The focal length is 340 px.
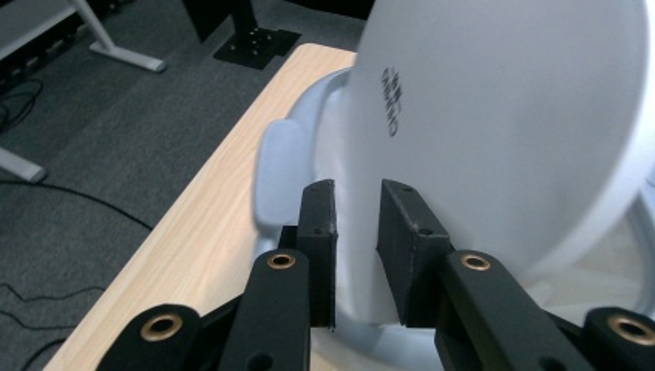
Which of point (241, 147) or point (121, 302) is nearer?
point (121, 302)

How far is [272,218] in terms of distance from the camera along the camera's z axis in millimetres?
158

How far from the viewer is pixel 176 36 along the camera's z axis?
1873 mm

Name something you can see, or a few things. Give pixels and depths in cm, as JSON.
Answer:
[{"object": "grey collar", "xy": [278, 178], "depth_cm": 17.0}]

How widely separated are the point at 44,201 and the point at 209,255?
1.30 metres

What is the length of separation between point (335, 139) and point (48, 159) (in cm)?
170.5

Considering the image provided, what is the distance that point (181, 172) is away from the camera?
1339mm

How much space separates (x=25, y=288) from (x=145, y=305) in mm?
1088

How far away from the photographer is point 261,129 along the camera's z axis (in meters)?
0.54

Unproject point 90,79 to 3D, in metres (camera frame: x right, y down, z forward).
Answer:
(-1.212, -0.543, 1.698)

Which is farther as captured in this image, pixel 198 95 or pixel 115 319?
pixel 198 95

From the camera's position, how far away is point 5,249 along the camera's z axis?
1.19 m

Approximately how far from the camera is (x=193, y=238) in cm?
43.6

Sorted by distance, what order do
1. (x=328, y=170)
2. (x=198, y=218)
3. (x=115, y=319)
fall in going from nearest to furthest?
(x=328, y=170) < (x=115, y=319) < (x=198, y=218)

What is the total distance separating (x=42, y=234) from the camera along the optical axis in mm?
1216

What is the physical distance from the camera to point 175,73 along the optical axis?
1.69 meters

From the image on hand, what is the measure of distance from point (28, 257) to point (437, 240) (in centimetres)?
155.1

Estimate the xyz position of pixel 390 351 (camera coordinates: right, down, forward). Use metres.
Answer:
(0.024, 0.064, 0.129)
